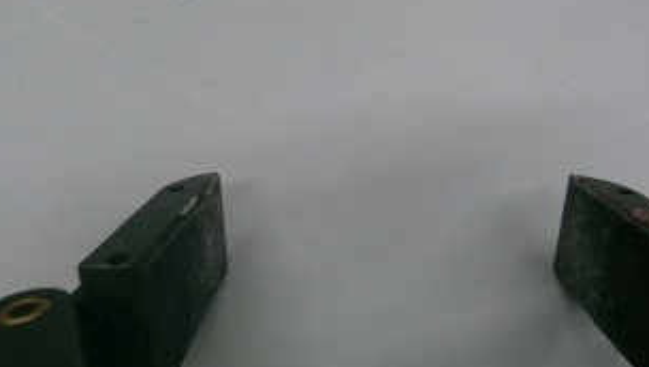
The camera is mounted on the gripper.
Query: Find the real distance, not the image one, between the surface at (492, 176) and the surface at (150, 257).
1: 166 millimetres
2: 84 millimetres
Result: 2
Query: From the camera, how far is the surface at (643, 210)?
1: 19 millimetres
2: 37 millimetres
3: 10 millimetres
4: 72 millimetres
Result: 4
Query: Pick the nearer of the surface at (150, 257) and the surface at (3, 261).
1: the surface at (150, 257)
2: the surface at (3, 261)
Result: 1
Query: How far from the camera would you say the surface at (39, 212) is?
1: 119 millimetres
2: 55 millimetres
3: 262 millimetres
4: 25 millimetres
Result: 1
Query: Report the depth value at the surface at (327, 195).
1: 237 millimetres
2: 977 millimetres
3: 117 millimetres
4: 481 millimetres
Result: 3
Query: Estimate how far from the lens the surface at (492, 176) is.
1: 207 millimetres
2: 116 millimetres
Result: 2
Query: Give me the range from the camera to the surface at (54, 114).
1: 70 millimetres
2: 255 millimetres
3: 133 millimetres
Result: 3
